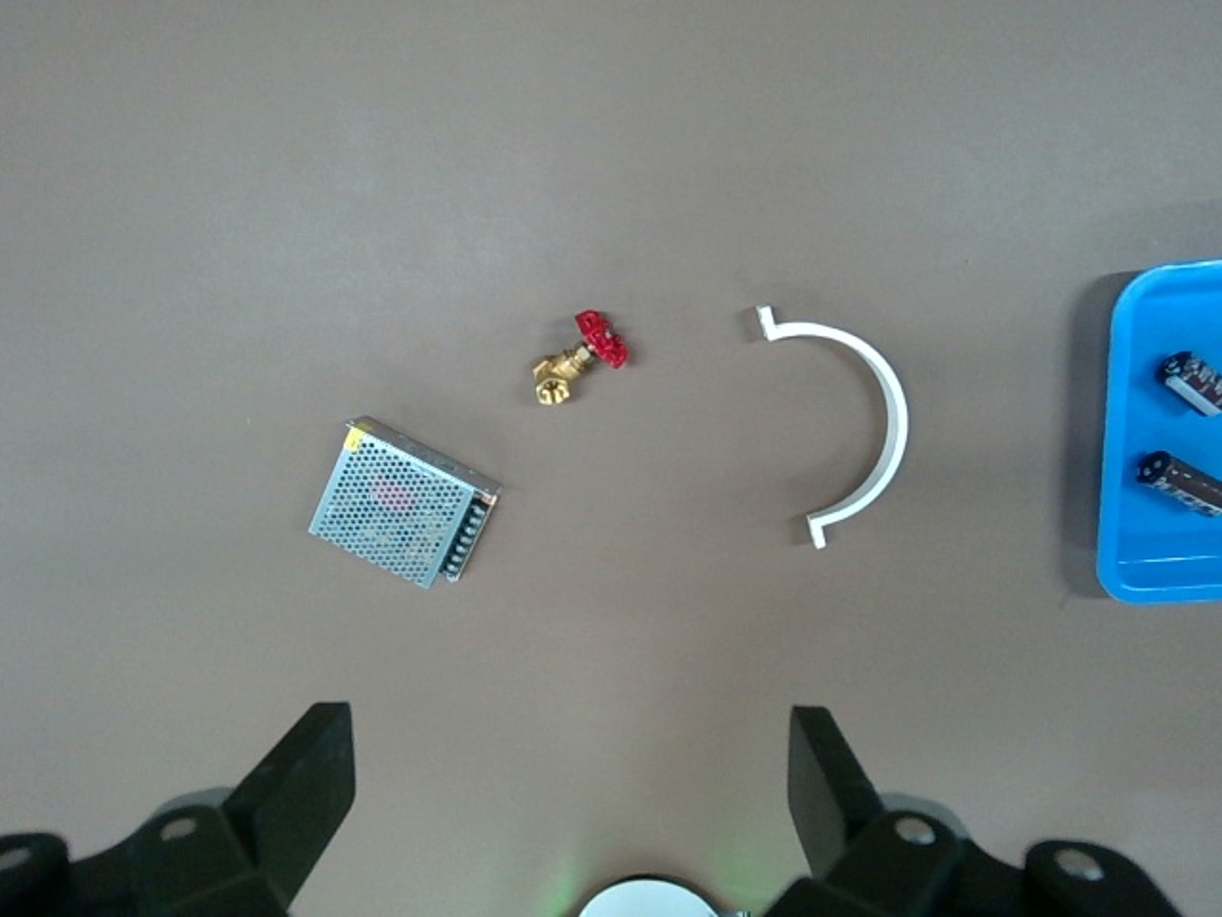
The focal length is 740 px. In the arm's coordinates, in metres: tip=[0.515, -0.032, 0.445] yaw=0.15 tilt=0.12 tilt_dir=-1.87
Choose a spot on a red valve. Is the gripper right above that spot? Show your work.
Red valve: pixel (604, 342)
Where the gripper would land: (633, 434)
Error right in the image ≈ -0.020 m
Error up in the image ≈ 0.076 m
Image right, in the arm's axes = (cos(yaw), sin(yaw)) = (cos(0.15), sin(0.15)) = (0.989, 0.149)
Image up, in the arm's axes = (-sin(yaw), cos(yaw)) = (-0.149, 0.989)
Move = error right × image right + error up × image up = -0.020 × (0.989, 0.149) + 0.076 × (-0.149, 0.989) = (-0.031, 0.072) m
Target = tip + move = (0.515, -0.032) + (-0.031, 0.072) = (0.484, 0.040) m
Distance to move = √((-0.031)² + 0.072²) = 0.078 m
Lined up (within 0.02 m)? 0.078 ≥ 0.02, so no
